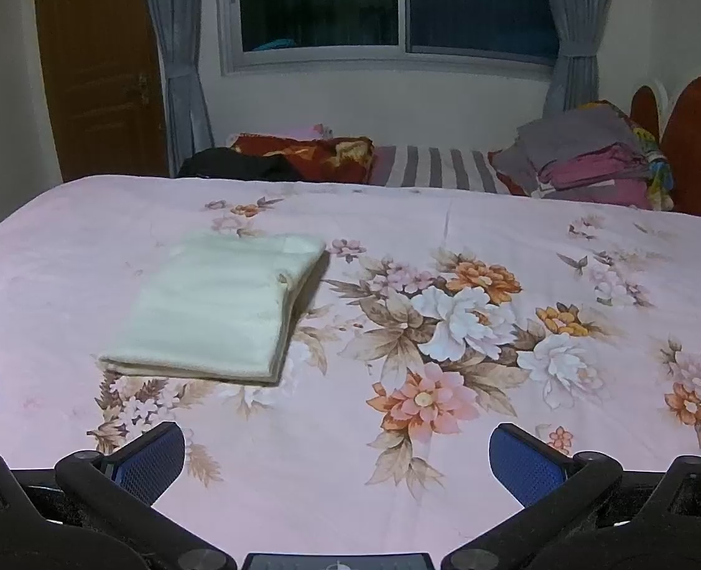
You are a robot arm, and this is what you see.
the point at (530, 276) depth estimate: 23 inches
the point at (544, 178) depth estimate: 61 inches
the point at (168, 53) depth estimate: 75 inches
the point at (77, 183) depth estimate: 36 inches
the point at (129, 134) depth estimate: 87 inches
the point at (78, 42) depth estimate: 77 inches
